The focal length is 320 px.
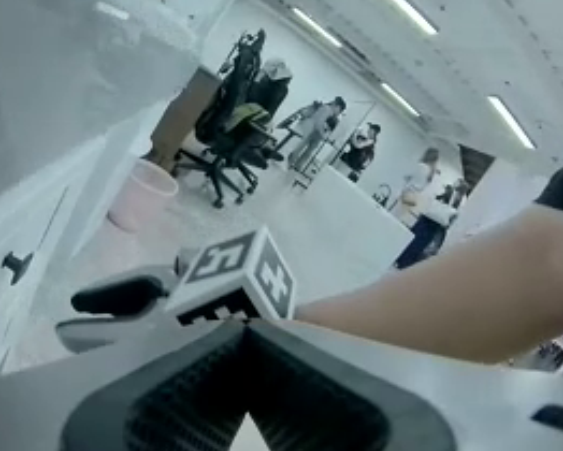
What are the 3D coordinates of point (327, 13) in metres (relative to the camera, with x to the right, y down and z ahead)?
(0.965, -3.943, 5.339)

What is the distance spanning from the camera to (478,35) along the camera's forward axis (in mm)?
3217

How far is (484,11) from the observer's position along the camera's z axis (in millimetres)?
2729

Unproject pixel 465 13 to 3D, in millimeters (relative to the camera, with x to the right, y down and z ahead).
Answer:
(2159, -2282, 2989)

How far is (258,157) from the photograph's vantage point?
2.38 meters

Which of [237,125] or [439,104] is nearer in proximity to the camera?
[237,125]

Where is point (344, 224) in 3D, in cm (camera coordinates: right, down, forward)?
(80.0, -0.4, 414.3)

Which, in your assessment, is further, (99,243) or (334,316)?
(99,243)

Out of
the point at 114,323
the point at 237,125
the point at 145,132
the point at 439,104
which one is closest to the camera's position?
the point at 114,323

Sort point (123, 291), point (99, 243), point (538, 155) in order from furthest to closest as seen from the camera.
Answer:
point (538, 155) → point (99, 243) → point (123, 291)

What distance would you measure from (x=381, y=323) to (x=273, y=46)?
6729 millimetres

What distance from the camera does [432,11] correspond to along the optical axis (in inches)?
132.44

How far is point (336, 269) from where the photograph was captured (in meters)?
3.18

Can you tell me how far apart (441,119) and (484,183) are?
5.234 ft

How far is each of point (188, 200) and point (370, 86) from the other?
555.6cm

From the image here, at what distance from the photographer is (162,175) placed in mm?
1414

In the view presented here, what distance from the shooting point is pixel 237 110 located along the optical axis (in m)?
2.20

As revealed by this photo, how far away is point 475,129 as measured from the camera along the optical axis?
604.6 centimetres

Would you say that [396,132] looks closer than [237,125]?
No

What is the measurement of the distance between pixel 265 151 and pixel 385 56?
4.77 meters

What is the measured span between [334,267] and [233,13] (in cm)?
537.6

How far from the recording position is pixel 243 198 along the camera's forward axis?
9.802 feet

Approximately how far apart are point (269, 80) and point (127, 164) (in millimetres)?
2003
